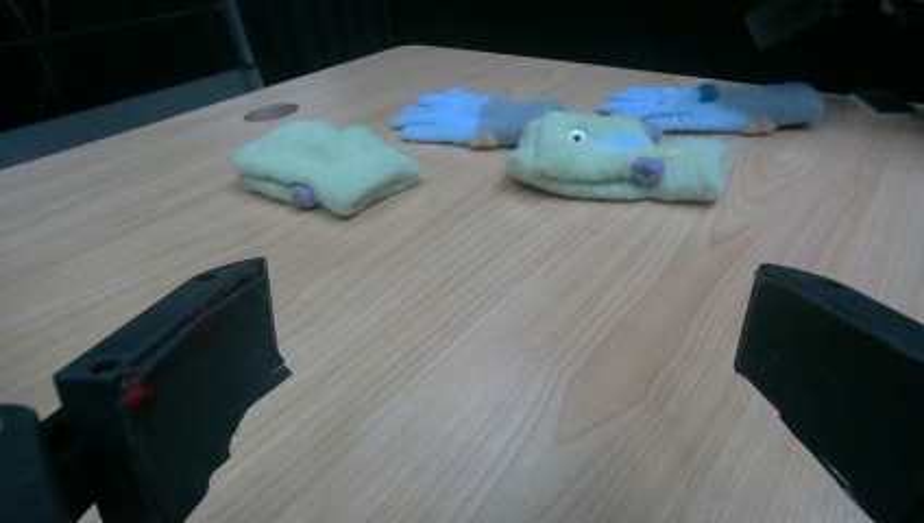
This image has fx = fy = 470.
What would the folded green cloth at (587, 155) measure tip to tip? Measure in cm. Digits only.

10.6

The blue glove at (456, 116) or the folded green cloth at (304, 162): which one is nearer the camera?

folded green cloth

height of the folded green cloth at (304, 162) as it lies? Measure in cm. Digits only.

2.7

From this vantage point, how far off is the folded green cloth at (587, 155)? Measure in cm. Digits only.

24.9

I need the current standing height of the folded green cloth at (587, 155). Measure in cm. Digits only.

3.2

